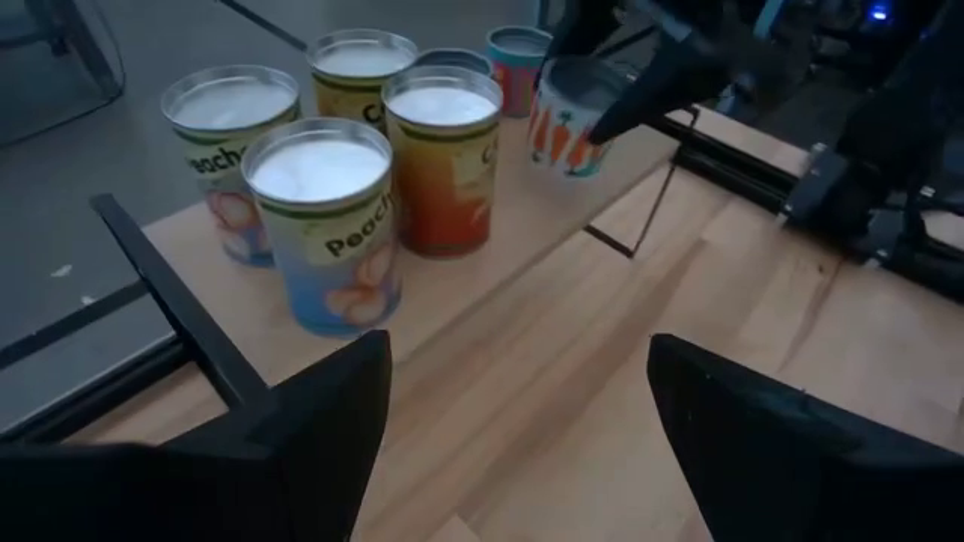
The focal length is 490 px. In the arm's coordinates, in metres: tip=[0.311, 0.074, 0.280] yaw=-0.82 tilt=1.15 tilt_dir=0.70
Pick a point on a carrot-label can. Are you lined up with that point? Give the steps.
Carrot-label can: pixel (573, 124)
Going straight down, the gripper lands: below the image
Offset right in the image ~ 0.051 m
Offset up in the image ~ 0.225 m
Image right, in the arm's axes = (cos(yaw), sin(yaw)) = (cos(-0.82), sin(-0.82)) = (0.682, -0.731)
Image up, in the arm's axes = (-sin(yaw), cos(yaw)) = (0.731, 0.682)
Move = offset right * image right + offset up * image up = 0.051 * (0.682, -0.731) + 0.225 * (0.731, 0.682) = (0.199, 0.116) m
Goal = tip + move = (0.311, 0.074) + (0.199, 0.116) = (0.510, 0.190) m
Length of the move = sqrt(0.199**2 + 0.116**2) = 0.230 m
Lined up (within 0.02 m)? 0.230 >= 0.02, so no
